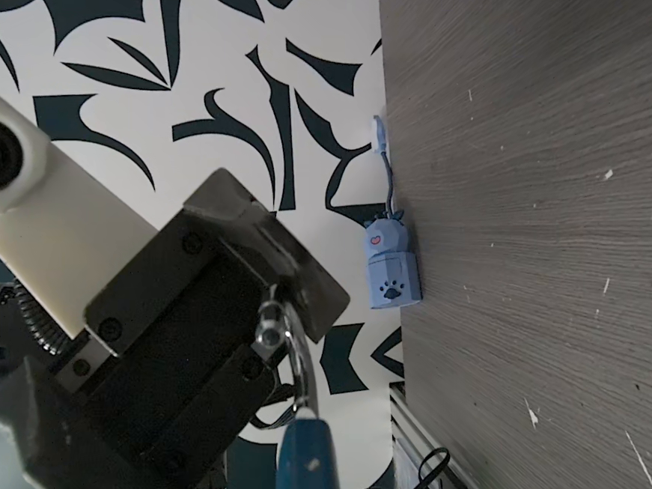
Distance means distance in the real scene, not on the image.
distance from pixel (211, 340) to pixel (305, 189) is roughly 0.56 m
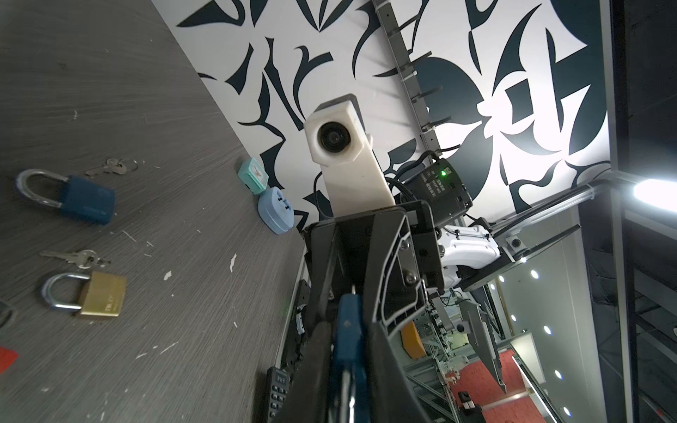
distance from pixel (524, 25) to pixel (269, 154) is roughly 0.72 m
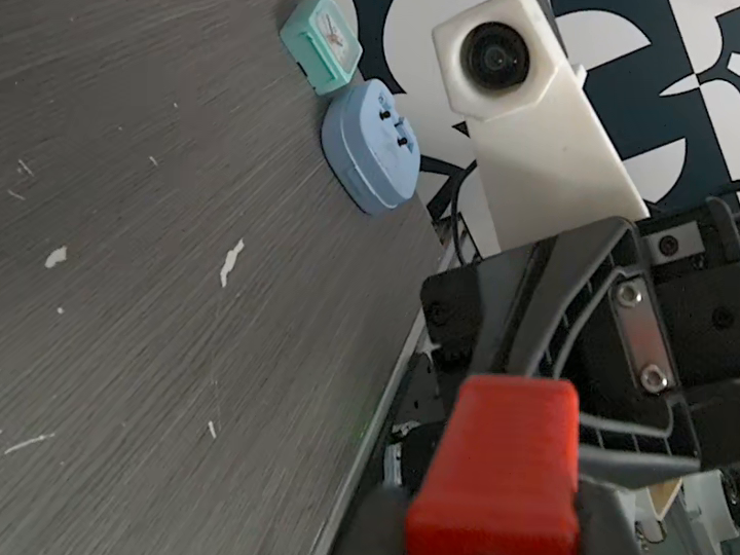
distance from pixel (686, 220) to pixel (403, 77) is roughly 0.54 m
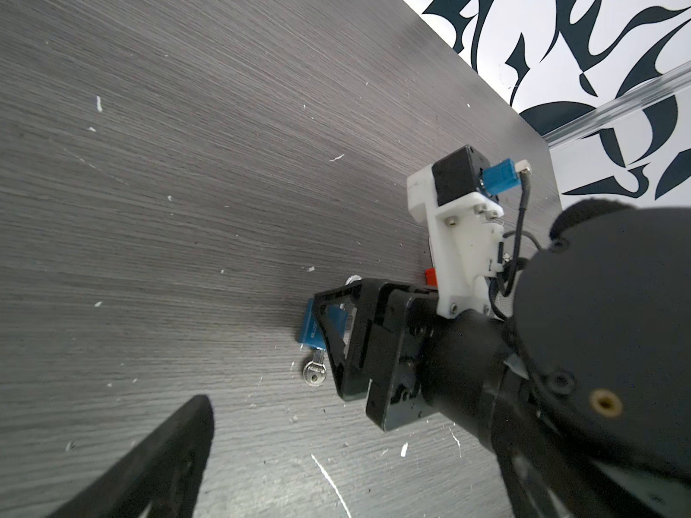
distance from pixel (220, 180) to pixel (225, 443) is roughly 0.17 m
